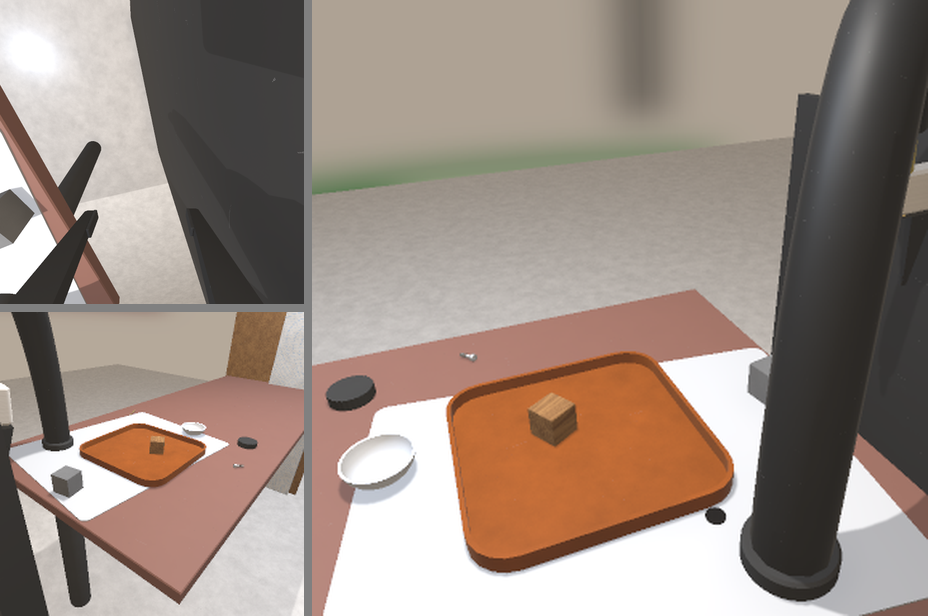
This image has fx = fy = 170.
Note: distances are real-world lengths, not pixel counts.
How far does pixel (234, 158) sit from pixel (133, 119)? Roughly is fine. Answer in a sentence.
The distance from pixel (133, 119) to pixel (234, 158) is 88 cm.
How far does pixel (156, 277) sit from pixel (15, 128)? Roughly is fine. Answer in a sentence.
The distance from pixel (15, 128) to pixel (156, 277) is 190 cm.
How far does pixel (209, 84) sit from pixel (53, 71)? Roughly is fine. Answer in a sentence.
The distance from pixel (53, 71) to pixel (209, 84) is 93 cm.
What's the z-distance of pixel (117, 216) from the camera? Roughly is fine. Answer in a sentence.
The camera is separated from pixel (117, 216) by 123 cm.
